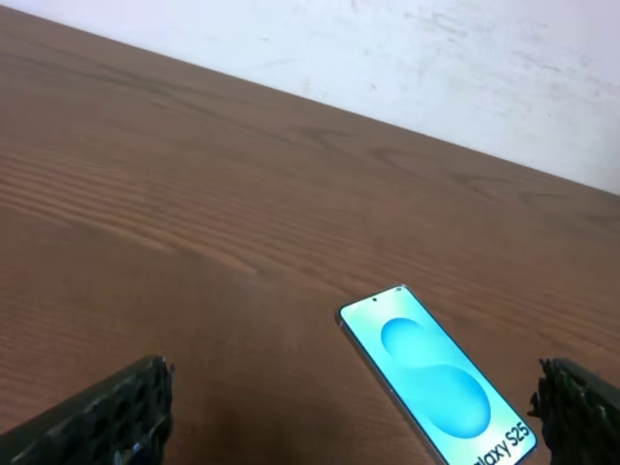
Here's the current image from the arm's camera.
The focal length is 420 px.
* **required lateral move for the phone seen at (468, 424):** right
* **Wrist camera up/down from the gripper's centerline toward the phone:** down
